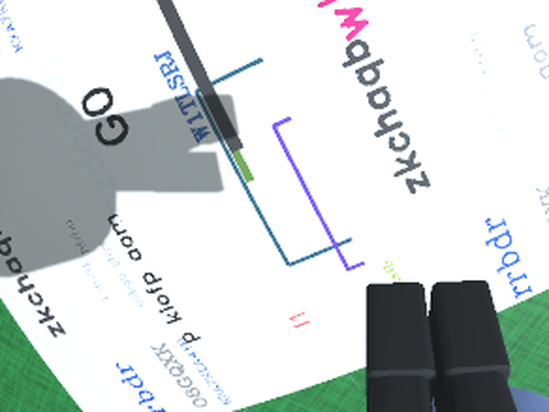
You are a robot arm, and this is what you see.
the surface at column 326, row 318 depth	8.6 inches
depth of the surface at column 311, row 151	7.7 inches
the surface at column 12, row 254 or the surface at column 533, row 136 in front	The surface at column 533, row 136
straight-line distance the surface at column 12, row 254 to the surface at column 548, row 286	8.7 inches
spatial distance the surface at column 533, row 136 to the surface at column 444, row 134	1.3 inches
